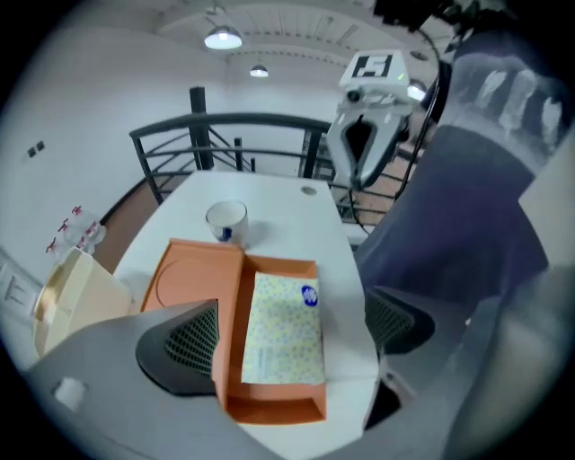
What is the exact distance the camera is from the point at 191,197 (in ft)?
1.278

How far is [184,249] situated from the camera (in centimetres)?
19.5

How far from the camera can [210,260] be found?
0.193m

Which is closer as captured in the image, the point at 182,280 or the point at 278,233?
the point at 182,280

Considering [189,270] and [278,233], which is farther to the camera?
[278,233]

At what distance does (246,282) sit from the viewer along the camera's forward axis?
234mm

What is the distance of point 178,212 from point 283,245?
325 millimetres

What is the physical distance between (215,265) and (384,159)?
247 mm

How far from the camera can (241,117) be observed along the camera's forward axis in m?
0.634

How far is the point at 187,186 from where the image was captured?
42.7 centimetres

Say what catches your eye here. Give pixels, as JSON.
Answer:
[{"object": "tissue pack", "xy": [283, 328]}]

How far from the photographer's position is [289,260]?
23.5 centimetres

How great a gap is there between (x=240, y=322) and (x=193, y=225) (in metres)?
0.270

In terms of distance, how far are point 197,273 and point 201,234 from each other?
0.154 metres

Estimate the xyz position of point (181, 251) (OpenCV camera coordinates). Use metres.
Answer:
(-0.182, 0.039, 0.191)

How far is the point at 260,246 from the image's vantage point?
12.28 inches

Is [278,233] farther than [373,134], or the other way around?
[278,233]

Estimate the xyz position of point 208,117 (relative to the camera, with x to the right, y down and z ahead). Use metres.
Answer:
(-0.486, -0.671, 0.611)
